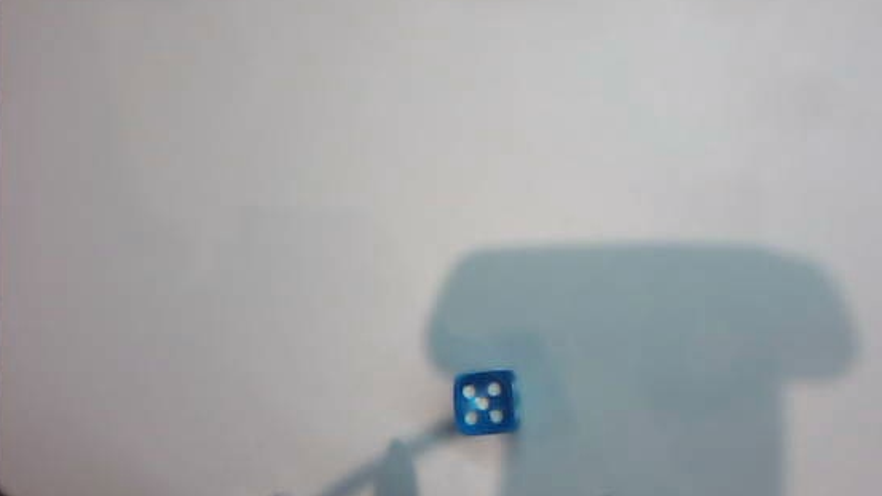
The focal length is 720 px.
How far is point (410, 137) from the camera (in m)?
0.160
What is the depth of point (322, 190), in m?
0.160
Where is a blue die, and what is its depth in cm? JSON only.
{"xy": [487, 401], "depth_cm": 13.6}
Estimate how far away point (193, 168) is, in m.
0.164
